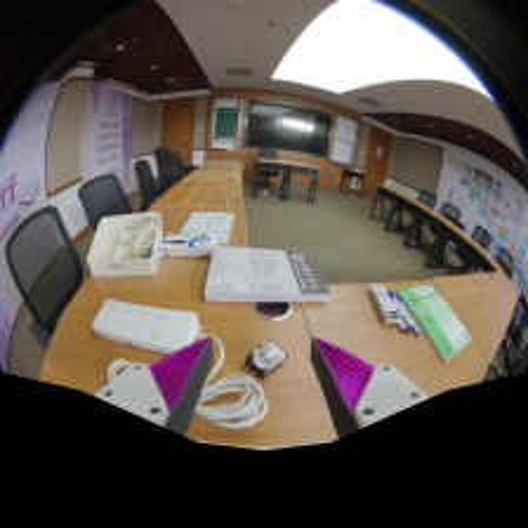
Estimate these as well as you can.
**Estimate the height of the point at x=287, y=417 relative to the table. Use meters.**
0.000 meters

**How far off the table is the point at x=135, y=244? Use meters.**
0.071 meters

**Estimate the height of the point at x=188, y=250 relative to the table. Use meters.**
0.022 meters

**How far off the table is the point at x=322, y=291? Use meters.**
0.025 meters

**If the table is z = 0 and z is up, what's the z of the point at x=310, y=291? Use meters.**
0.026 meters

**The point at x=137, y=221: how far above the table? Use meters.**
0.101 meters

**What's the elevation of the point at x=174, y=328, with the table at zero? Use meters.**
0.028 meters

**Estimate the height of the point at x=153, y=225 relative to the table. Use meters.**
0.092 meters

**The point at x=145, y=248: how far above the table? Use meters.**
0.061 meters

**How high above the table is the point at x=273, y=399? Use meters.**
0.000 meters

